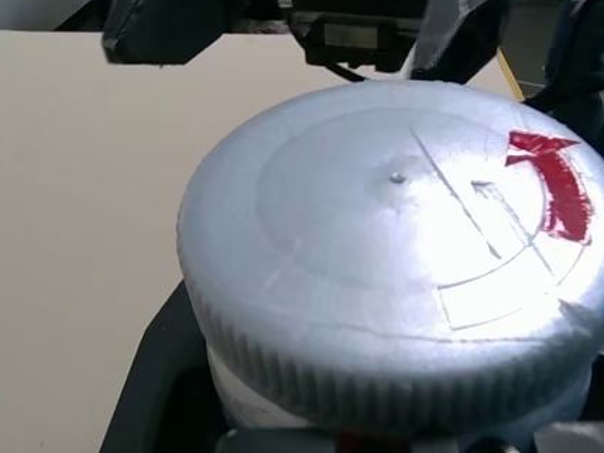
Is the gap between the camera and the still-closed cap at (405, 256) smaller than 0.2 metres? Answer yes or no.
Yes.
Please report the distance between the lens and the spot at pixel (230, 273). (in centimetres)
Approximately 7.0 centimetres.
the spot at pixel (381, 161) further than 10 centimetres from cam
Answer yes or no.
No.
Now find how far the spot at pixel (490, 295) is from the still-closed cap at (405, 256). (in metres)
Approximately 0.011 metres.
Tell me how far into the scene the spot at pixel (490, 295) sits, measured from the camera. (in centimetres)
Approximately 6.4 centimetres.
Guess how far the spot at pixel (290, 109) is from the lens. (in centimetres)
Approximately 9.3 centimetres.
